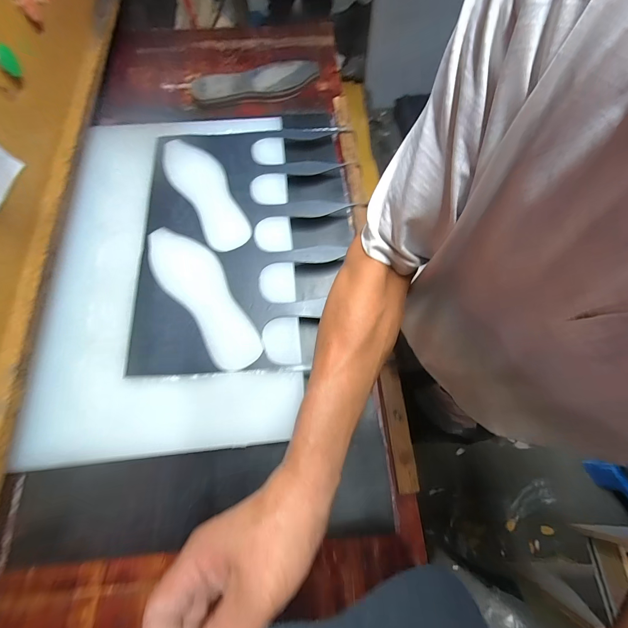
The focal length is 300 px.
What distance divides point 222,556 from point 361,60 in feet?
8.001

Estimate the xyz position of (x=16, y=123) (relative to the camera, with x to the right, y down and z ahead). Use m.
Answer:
(-0.487, -0.311, 0.493)

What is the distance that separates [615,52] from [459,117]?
71 millimetres

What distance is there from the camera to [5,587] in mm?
403

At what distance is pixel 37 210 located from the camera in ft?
1.675

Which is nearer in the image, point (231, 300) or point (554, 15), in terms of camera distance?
point (554, 15)

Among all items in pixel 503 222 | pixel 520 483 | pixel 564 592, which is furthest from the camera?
pixel 520 483

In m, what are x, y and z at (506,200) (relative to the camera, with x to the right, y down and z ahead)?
(0.133, -0.079, 0.209)

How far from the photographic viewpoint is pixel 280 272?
0.558m

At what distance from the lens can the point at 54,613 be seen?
1.293 feet

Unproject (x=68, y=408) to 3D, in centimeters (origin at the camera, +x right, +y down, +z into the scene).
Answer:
(-36.0, 13.9, 44.2)

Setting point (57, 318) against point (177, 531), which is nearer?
point (177, 531)

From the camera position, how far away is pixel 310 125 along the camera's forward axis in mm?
712

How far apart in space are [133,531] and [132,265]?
435 millimetres

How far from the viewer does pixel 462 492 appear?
1.234m

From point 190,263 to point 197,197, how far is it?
0.165 metres

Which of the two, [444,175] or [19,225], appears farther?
[19,225]

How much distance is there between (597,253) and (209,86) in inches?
35.51

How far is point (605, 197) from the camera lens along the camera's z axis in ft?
0.543

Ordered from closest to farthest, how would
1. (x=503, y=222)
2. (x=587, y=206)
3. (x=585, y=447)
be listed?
1. (x=587, y=206)
2. (x=503, y=222)
3. (x=585, y=447)

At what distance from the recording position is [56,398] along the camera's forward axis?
0.442 metres

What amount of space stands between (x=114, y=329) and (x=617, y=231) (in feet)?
2.018

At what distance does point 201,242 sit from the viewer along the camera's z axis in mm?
574
